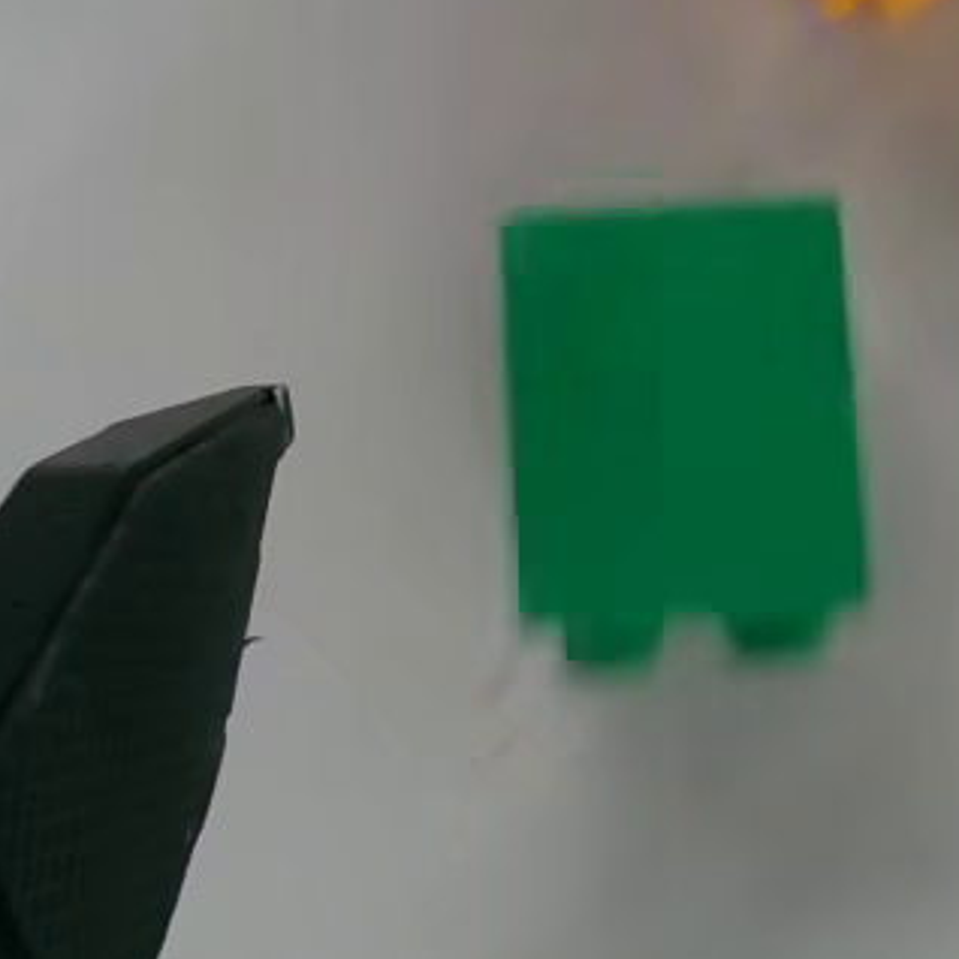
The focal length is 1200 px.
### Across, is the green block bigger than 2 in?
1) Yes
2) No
2

